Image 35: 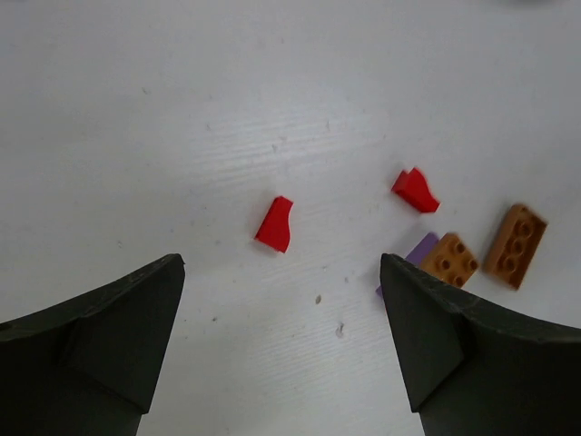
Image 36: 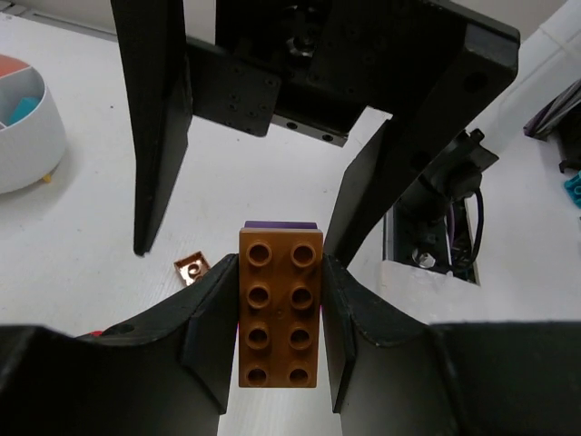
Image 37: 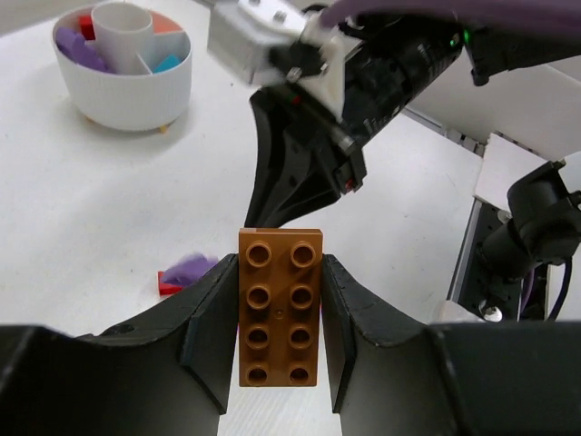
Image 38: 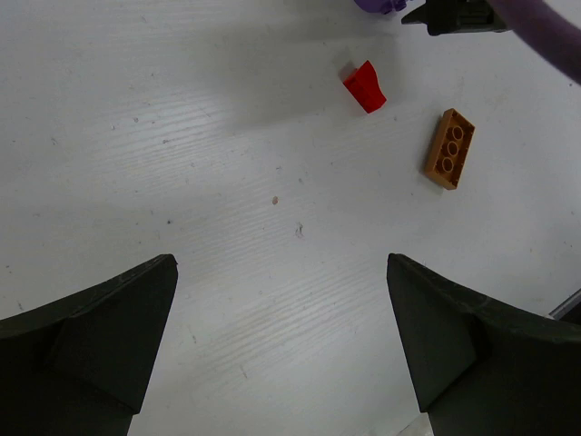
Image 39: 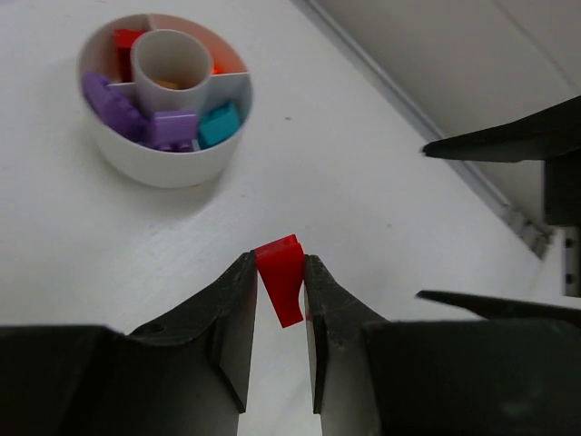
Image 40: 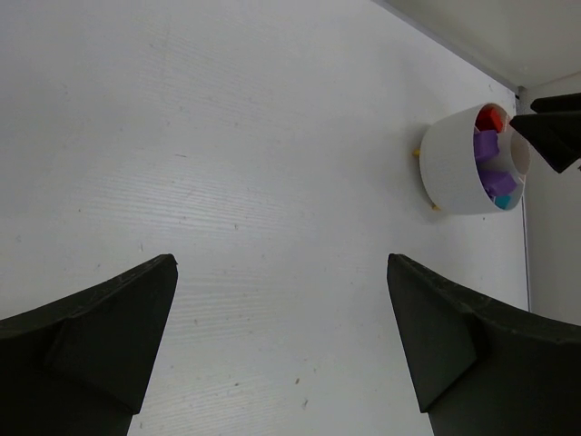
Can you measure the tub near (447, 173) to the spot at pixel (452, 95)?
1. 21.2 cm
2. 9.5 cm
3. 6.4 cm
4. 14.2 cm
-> 1.
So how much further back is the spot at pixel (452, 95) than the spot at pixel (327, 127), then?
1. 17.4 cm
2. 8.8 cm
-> 1.
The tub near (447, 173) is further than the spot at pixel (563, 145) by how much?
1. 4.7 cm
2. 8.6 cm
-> 2.
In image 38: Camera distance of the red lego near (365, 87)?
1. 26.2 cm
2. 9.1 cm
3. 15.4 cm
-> 1.
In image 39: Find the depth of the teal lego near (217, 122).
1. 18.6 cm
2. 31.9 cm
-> 2.
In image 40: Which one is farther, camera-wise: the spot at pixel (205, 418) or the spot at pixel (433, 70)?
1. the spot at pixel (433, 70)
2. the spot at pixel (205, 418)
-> 1.
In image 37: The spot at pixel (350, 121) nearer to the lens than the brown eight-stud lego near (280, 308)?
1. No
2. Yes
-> 1.
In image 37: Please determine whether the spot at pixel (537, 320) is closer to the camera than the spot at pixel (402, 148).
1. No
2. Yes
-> 2.
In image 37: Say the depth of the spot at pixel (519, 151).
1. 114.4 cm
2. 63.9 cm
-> 2.
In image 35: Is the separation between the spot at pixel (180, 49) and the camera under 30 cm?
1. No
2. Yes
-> 2.
